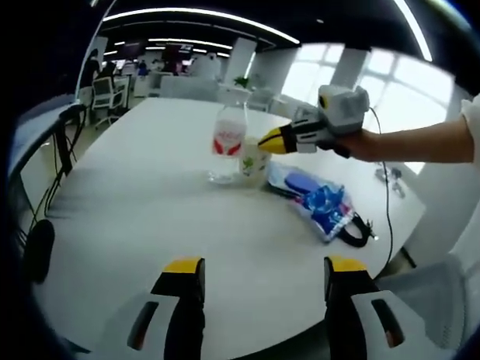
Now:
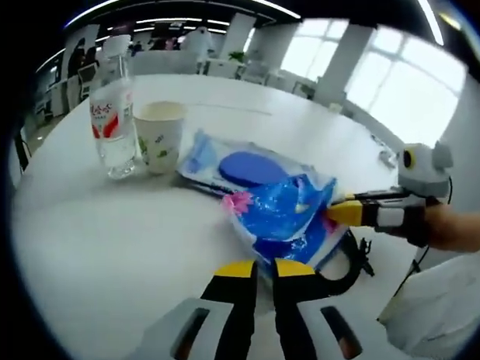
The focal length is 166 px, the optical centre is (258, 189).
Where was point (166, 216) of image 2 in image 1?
[268, 205]
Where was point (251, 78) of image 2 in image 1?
[256, 104]
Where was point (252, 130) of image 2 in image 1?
[289, 158]
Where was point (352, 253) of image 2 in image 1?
[361, 226]
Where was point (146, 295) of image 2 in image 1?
[273, 245]
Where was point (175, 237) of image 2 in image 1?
[277, 215]
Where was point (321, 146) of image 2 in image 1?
[332, 168]
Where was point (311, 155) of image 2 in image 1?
[328, 175]
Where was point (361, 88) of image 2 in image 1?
hidden
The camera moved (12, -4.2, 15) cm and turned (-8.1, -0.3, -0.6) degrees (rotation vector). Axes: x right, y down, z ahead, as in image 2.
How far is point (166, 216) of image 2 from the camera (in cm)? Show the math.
Match in image 1: (268, 205)
Lens distortion: too large to triangulate
Estimated depth ~ 15.9 cm
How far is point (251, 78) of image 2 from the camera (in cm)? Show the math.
Match in image 1: (256, 104)
Lens distortion: too large to triangulate
Estimated depth ~ 259.9 cm
